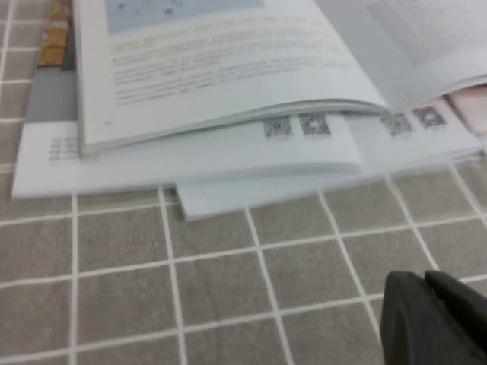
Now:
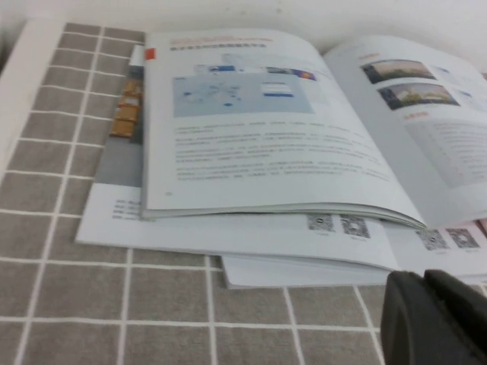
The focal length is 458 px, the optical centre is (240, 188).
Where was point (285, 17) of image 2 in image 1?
out of view
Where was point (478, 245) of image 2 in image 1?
[445, 122]
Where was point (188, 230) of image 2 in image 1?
[136, 165]
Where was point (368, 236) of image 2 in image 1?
[329, 133]
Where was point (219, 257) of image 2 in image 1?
[174, 189]
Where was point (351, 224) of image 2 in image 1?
[311, 123]
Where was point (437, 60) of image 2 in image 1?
out of view
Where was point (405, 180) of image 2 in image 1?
[364, 67]
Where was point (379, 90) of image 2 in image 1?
out of view
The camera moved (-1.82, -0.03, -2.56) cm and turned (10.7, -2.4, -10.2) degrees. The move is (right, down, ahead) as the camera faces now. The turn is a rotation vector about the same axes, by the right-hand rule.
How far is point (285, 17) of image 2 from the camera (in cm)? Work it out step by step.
In image 1: out of view, so can't triangulate
Depth ≈ 55.6 cm
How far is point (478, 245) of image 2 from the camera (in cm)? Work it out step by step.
In image 1: (445, 122)
Lens distortion: small
With the camera's turn undone = (445, 122) rotated by (-10.7, 2.4, 10.2) degrees = (469, 247)
Parallax in x = 469 - 478 = -9 px, too small to triangulate
Depth ≈ 35.4 cm
